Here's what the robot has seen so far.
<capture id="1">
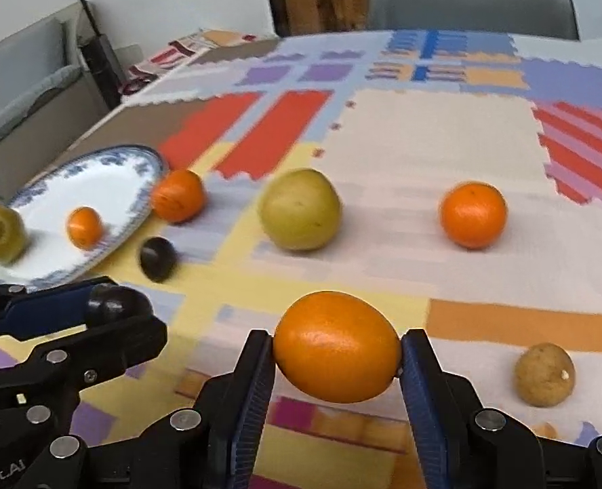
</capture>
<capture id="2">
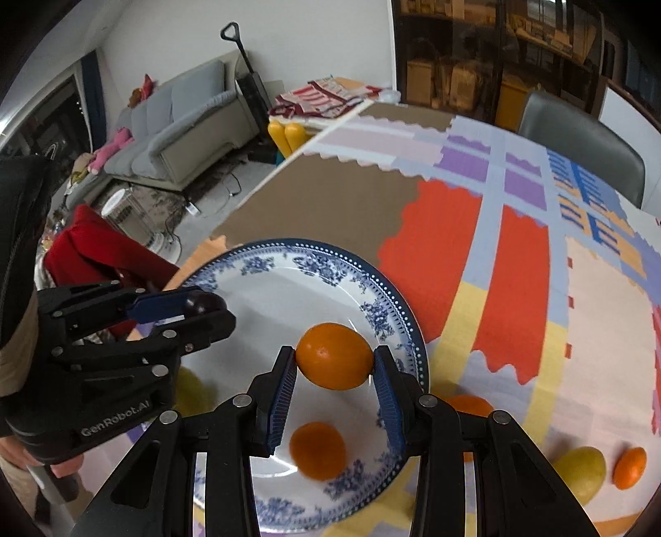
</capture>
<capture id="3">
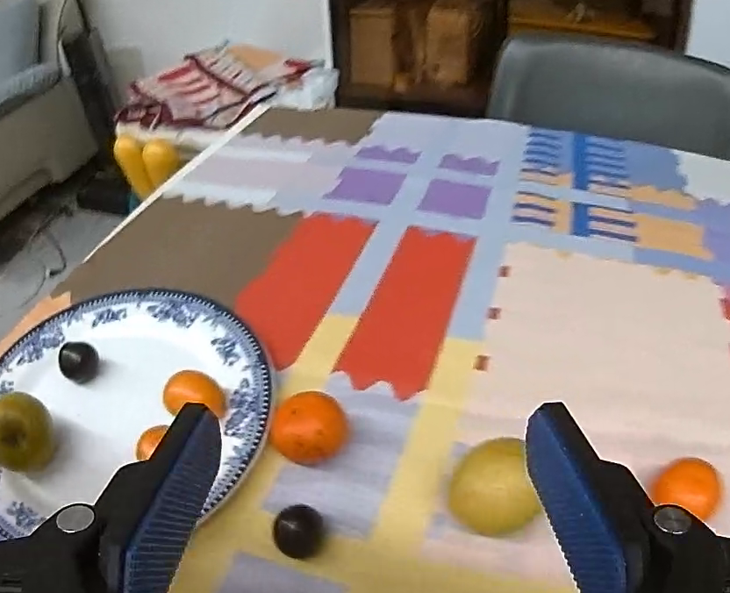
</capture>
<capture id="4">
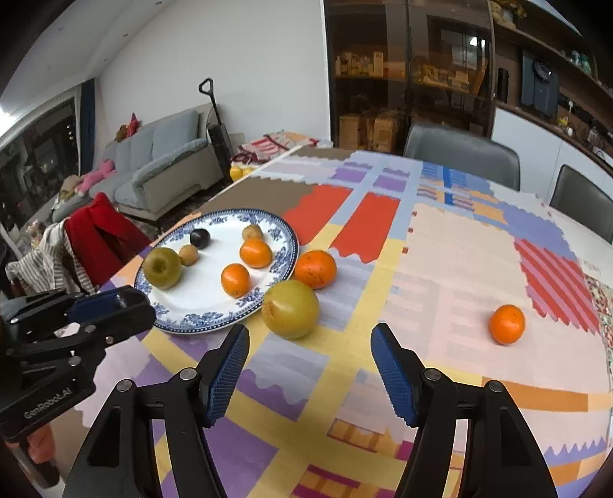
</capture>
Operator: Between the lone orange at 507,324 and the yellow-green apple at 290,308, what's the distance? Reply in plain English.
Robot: Estimated: 19.7 cm.
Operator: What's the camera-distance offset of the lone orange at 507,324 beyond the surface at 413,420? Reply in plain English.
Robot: Around 9.4 cm, I think.
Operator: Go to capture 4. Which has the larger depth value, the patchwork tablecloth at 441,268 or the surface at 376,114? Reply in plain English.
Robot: Probably the surface at 376,114.
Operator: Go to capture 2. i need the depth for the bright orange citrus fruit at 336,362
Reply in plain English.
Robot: The camera is 10.4 cm from the bright orange citrus fruit at 336,362.
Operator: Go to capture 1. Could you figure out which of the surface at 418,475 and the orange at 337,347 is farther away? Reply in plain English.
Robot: Probably the surface at 418,475.
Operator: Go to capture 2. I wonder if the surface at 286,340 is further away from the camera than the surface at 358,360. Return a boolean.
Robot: True
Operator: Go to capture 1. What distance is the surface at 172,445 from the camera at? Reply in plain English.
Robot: Approximately 7.0 cm.
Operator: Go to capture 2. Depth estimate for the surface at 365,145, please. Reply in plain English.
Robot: Approximately 30.5 cm.
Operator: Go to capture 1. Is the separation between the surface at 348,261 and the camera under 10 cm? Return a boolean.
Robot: False
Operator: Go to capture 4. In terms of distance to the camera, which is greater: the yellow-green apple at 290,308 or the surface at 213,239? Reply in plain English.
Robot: The farther one is the surface at 213,239.
